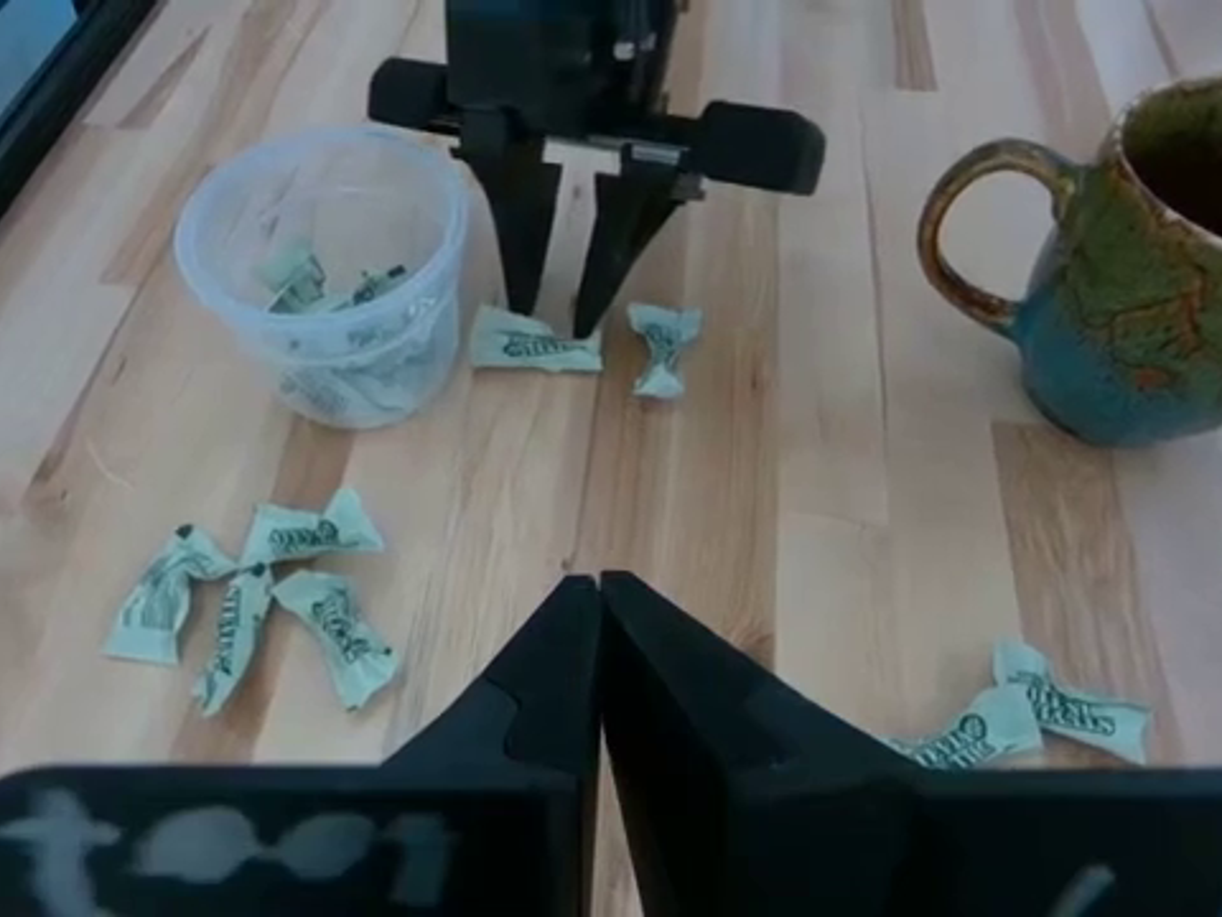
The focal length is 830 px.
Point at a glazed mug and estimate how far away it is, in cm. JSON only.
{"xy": [1172, 322], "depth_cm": 26.1}
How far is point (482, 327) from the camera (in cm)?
36.8
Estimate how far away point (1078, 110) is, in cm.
44.4
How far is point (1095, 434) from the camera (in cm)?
32.1
